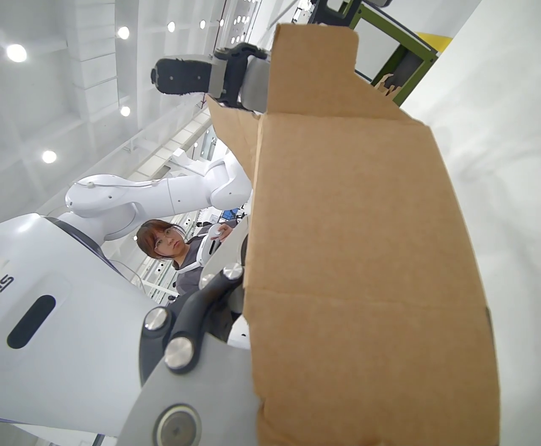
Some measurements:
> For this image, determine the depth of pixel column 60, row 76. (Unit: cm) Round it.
292 cm
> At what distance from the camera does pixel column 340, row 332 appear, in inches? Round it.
2 in
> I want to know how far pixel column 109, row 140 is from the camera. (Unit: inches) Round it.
162 in
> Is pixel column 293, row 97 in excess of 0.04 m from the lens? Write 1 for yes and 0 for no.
1
